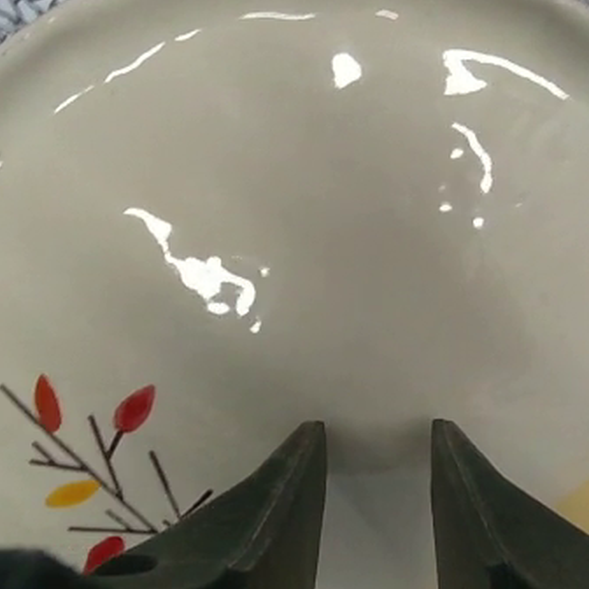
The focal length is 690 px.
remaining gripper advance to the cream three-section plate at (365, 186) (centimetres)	3
